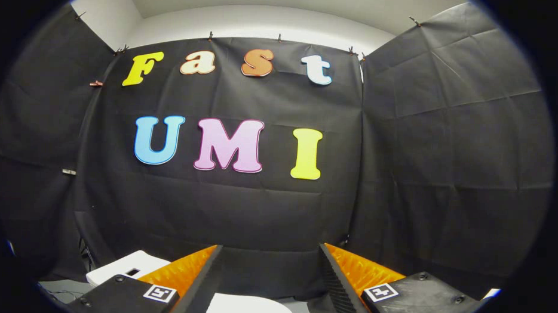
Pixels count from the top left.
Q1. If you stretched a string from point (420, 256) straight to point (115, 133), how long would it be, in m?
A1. The distance is about 1.885 m.

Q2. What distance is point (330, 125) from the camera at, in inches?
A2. I'd estimate 43.4 in.

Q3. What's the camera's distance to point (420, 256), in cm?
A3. Approximately 56.2 cm.

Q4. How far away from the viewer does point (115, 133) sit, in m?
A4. It's roughly 0.902 m from the lens.

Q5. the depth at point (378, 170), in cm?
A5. I'd estimate 96.5 cm.

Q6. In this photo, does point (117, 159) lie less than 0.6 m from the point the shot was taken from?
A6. no

